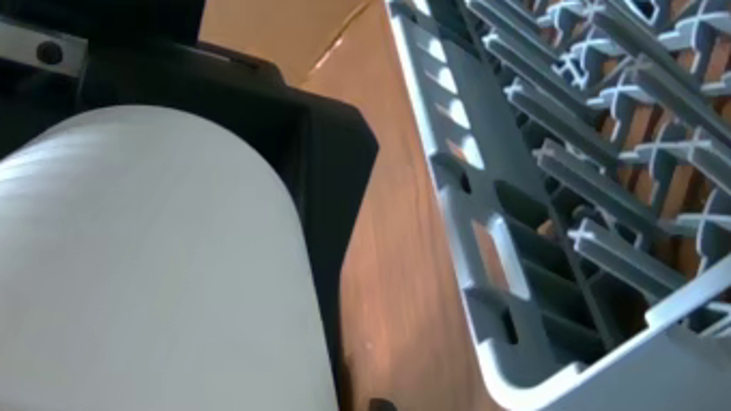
Operator: Is the separation between point (170, 388) and the camera under 0.05 meters?
[1] Yes
[2] No
Robot: [2]
Operator: From the camera's viewpoint, is point (641, 282) closer in than point (482, 76)?
[1] Yes
[2] No
Robot: [1]
Operator: How far does the camera sit from point (577, 37)?
[1] 0.84 meters
[2] 1.55 meters
[3] 0.45 meters
Robot: [3]
